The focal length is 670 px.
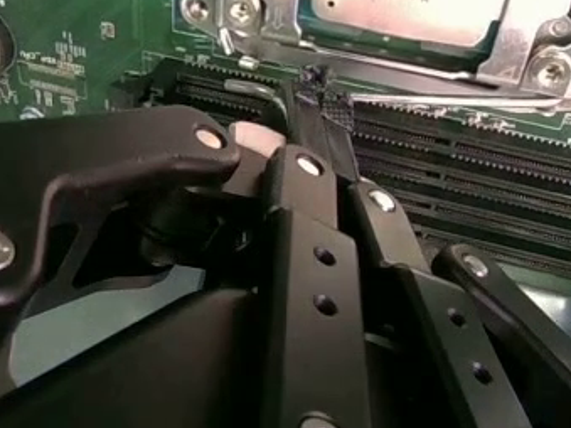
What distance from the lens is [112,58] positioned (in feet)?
0.576

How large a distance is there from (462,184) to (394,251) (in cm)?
6.4

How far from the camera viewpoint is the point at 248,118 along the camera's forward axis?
0.172 meters

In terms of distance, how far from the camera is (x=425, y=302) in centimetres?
9.8

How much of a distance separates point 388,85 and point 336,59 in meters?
0.014

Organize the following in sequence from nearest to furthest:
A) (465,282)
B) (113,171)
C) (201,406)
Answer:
1. (201,406)
2. (113,171)
3. (465,282)

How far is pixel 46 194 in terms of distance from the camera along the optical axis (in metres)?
0.081

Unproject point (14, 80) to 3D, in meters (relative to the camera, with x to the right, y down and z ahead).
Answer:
(-0.080, -0.039, 0.189)

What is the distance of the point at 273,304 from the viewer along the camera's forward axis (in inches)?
3.24

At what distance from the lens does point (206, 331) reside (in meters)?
0.082

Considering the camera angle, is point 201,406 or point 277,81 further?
point 277,81

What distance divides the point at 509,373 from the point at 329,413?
5.0cm

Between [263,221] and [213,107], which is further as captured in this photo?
[213,107]

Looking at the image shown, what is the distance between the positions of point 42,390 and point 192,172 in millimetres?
47

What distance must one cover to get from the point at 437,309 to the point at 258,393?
36mm

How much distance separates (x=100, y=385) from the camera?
6.9cm

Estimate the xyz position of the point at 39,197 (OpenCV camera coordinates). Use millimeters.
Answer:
(-30, -2, 80)

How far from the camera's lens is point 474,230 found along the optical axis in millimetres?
179

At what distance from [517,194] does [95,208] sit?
11.3cm

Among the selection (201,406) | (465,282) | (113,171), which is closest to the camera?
(201,406)

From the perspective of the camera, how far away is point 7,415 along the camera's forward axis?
0.062m

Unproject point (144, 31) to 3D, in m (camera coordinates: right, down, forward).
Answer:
(-0.037, -0.047, 0.168)

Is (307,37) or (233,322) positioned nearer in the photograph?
(233,322)
